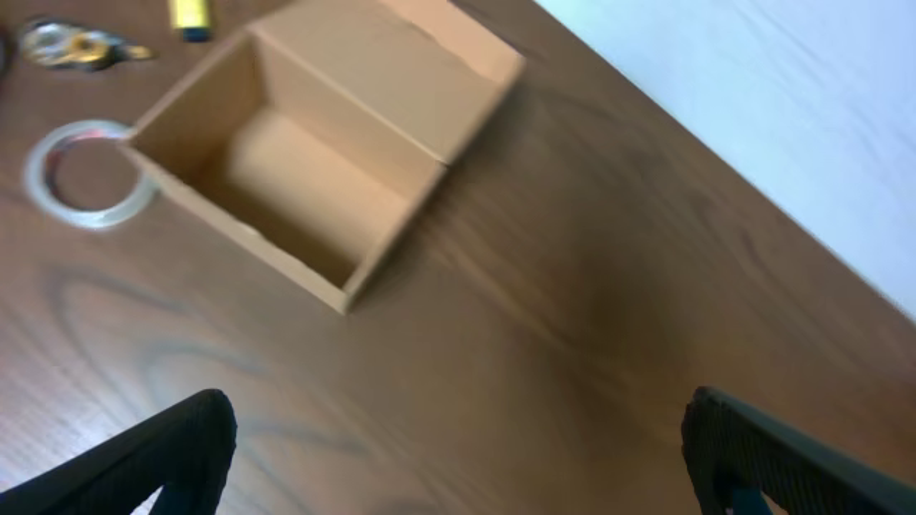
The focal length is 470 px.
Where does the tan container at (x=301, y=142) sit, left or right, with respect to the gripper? left
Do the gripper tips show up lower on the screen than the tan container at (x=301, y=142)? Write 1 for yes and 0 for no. 1
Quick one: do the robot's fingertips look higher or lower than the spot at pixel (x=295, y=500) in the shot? higher
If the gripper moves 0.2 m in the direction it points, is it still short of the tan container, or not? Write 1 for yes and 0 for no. 1
